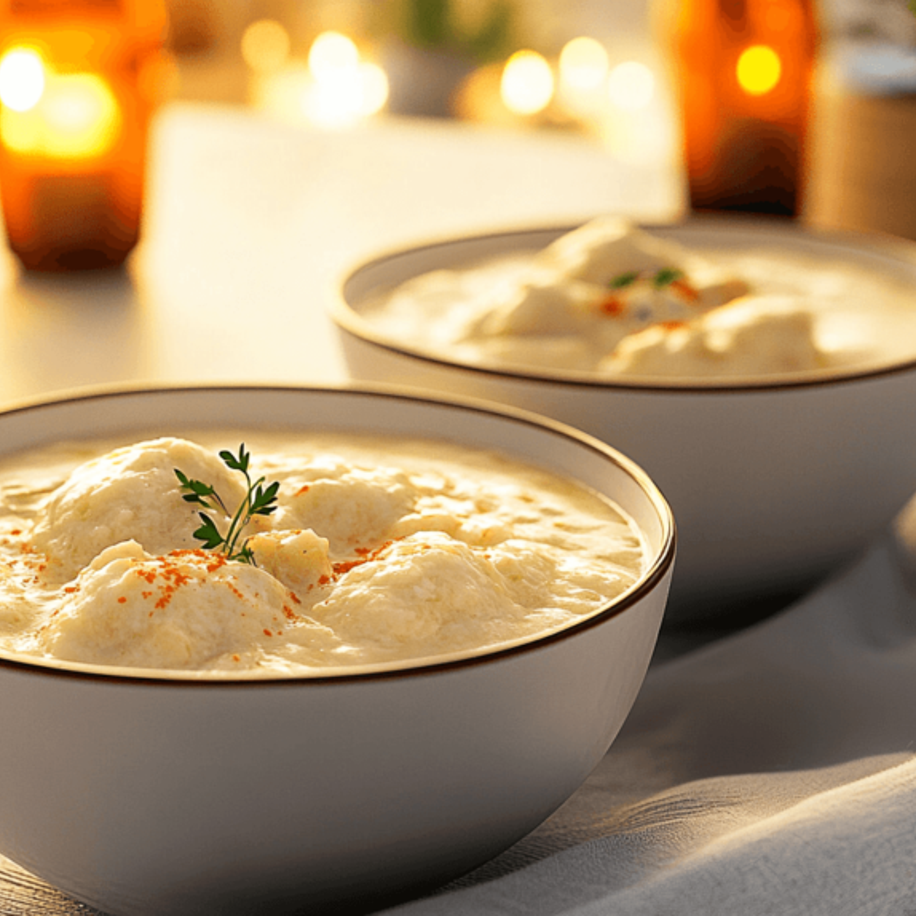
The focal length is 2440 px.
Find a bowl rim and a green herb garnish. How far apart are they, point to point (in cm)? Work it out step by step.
Bowl rim: pixel (235, 683), depth ≈ 41.6 cm
Green herb garnish: pixel (240, 516), depth ≈ 49.2 cm
Offset across the image ≈ 2.7 cm
Depth offset = 49.2 − 41.6 = 7.6 cm
Distance = √(offset across the image² + depth offset²) = √(2.7² + 7.6²) = 8.1 cm
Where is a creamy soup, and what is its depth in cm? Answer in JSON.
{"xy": [264, 576], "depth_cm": 46.3}
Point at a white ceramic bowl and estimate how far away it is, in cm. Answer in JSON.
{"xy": [244, 741], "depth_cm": 42.1}
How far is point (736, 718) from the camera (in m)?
0.577
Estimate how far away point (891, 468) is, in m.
0.598
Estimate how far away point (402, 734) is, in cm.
42.7
